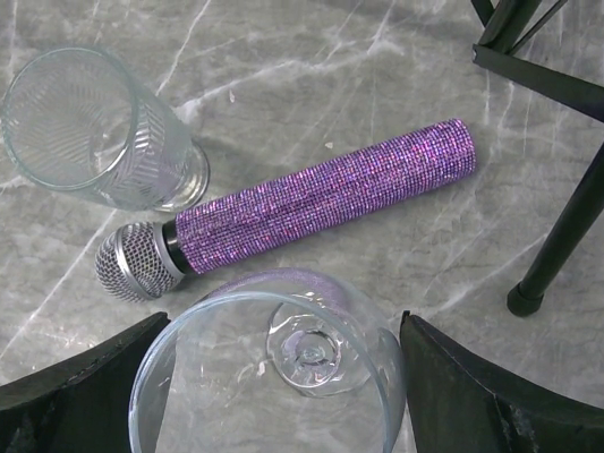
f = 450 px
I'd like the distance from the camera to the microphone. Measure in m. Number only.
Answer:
0.264
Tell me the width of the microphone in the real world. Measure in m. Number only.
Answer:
0.038
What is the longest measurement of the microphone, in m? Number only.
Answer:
0.235
